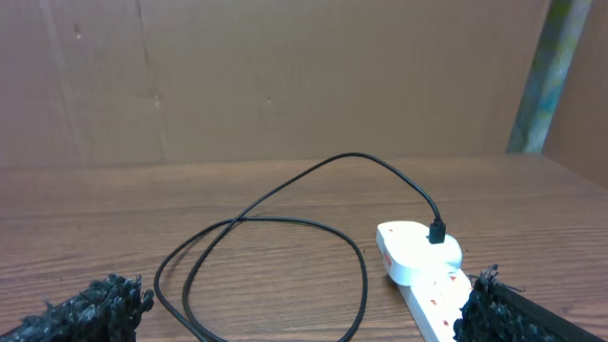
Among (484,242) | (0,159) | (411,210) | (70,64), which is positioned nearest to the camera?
(484,242)

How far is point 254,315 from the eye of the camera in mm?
315

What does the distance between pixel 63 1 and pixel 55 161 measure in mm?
270

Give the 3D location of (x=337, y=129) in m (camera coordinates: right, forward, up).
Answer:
(0.063, 0.627, 0.077)

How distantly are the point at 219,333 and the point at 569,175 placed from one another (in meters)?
0.626

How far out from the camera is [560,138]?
0.635 meters

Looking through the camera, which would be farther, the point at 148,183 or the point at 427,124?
the point at 427,124

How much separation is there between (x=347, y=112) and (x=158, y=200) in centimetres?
34.9

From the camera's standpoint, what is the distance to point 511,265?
0.377 m

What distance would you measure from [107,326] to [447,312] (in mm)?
278

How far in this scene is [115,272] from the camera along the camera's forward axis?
14.40 inches

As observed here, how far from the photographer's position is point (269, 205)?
19.38 inches

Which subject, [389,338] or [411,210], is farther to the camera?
[411,210]

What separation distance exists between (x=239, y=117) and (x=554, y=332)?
0.576 metres

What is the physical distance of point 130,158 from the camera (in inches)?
24.16

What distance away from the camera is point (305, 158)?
2.115ft

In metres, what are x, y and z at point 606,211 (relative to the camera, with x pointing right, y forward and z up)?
(0.434, 0.479, -0.059)

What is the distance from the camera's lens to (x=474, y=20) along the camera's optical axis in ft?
1.864

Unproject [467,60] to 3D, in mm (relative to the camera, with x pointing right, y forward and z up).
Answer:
(290, 596, 196)

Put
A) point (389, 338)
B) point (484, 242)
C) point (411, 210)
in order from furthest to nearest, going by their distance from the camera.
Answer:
point (411, 210), point (484, 242), point (389, 338)

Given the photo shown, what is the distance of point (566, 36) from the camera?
0.595 meters

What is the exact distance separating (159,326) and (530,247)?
0.419m

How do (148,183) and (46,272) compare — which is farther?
(148,183)
